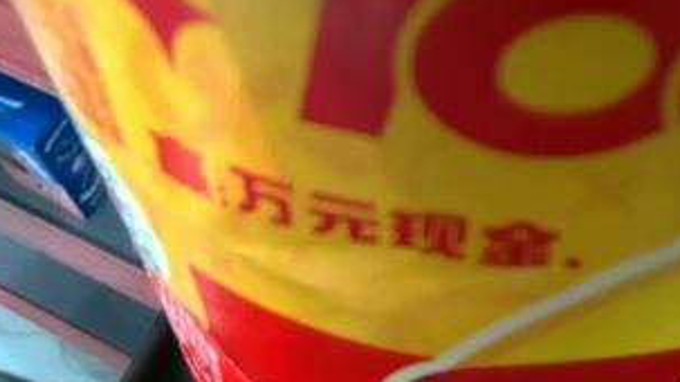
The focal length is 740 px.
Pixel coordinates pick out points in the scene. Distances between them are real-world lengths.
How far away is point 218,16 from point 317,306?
0.02 m

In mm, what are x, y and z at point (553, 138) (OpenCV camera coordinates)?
(12, -3, 40)

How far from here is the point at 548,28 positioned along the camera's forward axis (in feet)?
0.12

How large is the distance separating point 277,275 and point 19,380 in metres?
1.31

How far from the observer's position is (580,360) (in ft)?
0.17

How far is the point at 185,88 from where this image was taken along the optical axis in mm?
43

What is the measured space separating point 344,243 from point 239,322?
0.048 feet

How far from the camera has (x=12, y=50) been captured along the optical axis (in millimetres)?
375

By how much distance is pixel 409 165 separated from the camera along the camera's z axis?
0.04 metres

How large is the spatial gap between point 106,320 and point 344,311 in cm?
114.7

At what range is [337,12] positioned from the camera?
0.04 m

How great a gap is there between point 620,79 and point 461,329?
21 mm

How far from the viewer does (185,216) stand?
0.167 ft

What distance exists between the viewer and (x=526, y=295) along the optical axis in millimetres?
48

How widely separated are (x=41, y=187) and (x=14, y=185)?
47 millimetres

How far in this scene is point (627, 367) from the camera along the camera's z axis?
0.05 meters

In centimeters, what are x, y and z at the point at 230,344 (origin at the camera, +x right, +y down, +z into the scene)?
(-0.9, 1.3, 6.0)

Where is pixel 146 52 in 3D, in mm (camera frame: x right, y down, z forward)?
(-11, -8, 42)
